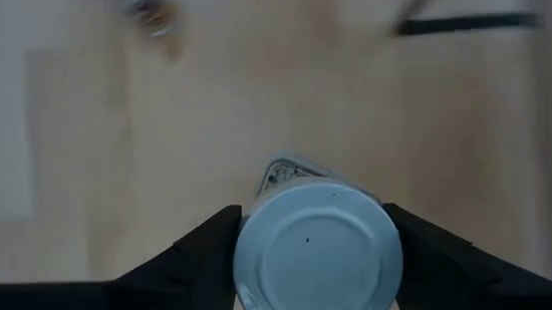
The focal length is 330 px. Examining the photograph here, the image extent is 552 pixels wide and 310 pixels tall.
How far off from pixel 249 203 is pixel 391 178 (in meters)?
0.114

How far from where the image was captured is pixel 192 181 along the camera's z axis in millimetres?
261

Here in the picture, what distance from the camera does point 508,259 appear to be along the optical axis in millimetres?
250

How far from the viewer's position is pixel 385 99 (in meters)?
0.257

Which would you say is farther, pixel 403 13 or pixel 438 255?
pixel 403 13

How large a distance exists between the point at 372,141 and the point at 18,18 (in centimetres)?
30.8

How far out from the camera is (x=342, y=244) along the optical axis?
8.0 cm

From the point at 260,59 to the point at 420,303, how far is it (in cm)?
22.2

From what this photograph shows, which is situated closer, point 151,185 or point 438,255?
point 438,255

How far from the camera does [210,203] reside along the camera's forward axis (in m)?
0.260

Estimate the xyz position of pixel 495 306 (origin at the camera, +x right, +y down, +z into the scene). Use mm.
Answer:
(38, 26, 54)

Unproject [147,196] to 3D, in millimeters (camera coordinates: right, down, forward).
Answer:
(-104, 33, 262)

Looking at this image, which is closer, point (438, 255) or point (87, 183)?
point (438, 255)

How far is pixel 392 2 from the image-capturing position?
26.0 cm

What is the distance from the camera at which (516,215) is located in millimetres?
250

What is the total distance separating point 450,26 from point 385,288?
248mm

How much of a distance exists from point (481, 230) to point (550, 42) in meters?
0.158

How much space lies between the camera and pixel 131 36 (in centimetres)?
26.7

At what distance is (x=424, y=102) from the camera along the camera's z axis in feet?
0.841

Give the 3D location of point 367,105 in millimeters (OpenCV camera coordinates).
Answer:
(73, -39, 258)

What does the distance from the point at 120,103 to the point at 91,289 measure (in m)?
0.260
